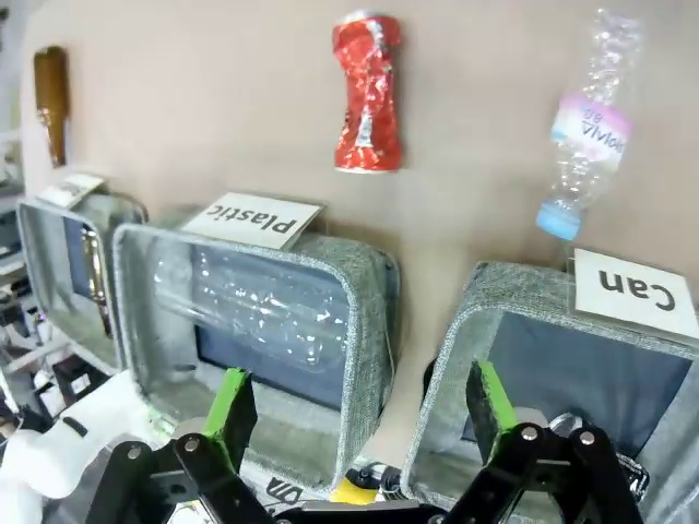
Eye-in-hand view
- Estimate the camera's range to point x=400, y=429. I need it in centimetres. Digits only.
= 42.0
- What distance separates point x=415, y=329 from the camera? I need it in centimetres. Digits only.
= 36.7
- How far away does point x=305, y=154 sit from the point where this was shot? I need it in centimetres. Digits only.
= 35.1
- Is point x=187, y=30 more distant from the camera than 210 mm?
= yep
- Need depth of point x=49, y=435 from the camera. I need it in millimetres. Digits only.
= 555
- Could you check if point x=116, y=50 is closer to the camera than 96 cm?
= yep
